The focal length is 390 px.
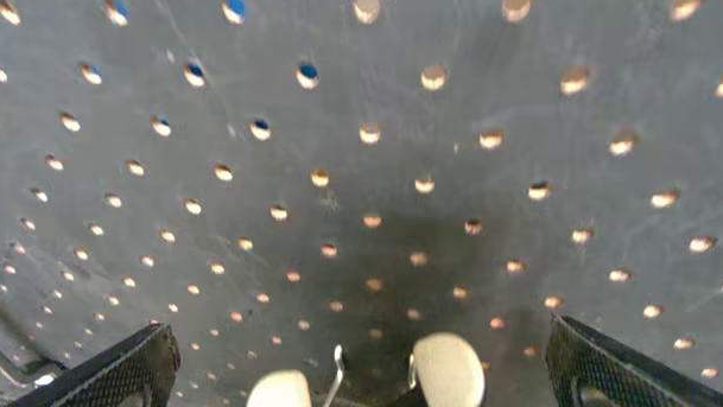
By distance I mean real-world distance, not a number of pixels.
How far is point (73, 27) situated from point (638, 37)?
0.369ft

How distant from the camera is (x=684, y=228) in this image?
0.297 feet

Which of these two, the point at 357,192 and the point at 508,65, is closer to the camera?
the point at 508,65

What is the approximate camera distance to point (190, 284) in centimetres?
13.5

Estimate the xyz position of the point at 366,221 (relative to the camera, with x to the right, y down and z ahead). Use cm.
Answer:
(0.1, 0.5, 10.4)

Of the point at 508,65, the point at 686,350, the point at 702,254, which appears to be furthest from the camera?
the point at 686,350

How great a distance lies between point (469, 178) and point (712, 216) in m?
0.054

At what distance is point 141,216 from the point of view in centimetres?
11.6

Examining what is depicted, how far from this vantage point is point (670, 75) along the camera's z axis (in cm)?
7.1

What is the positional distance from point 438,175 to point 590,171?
0.032 metres

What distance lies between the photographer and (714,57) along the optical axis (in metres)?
0.068

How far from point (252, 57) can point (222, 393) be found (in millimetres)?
178

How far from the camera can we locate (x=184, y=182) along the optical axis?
105 mm

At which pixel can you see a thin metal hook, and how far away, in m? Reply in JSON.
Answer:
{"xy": [336, 369], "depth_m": 0.158}

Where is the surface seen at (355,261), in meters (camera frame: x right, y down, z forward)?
(-0.002, 0.017, 0.115)

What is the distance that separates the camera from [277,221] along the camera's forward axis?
109 millimetres

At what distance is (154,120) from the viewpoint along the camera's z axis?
0.093 metres

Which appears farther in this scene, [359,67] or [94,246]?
[94,246]
